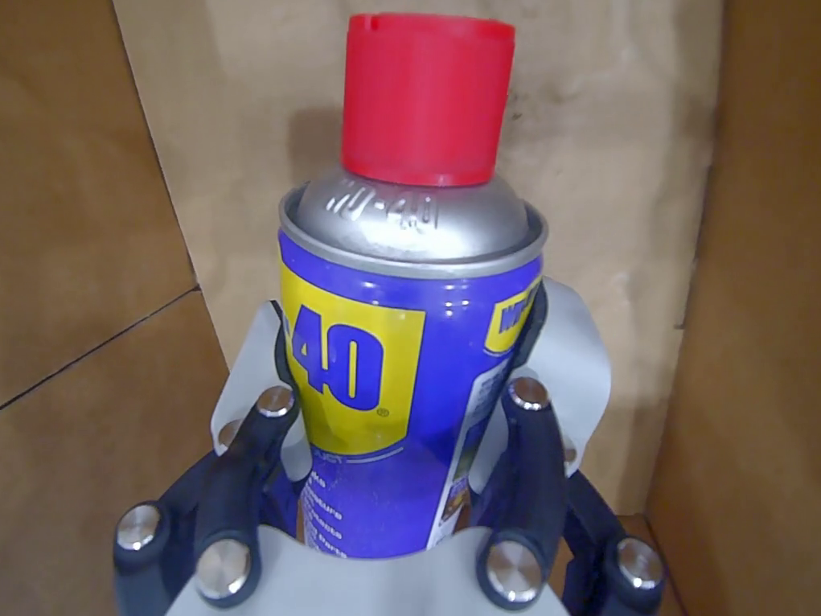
Input: With the gripper opened to 5.7 cm, will the red cap fit between the fingers?
Output: yes
Input: Need to know the nearer one: the red cap or the open cardboard box.
Output: the red cap
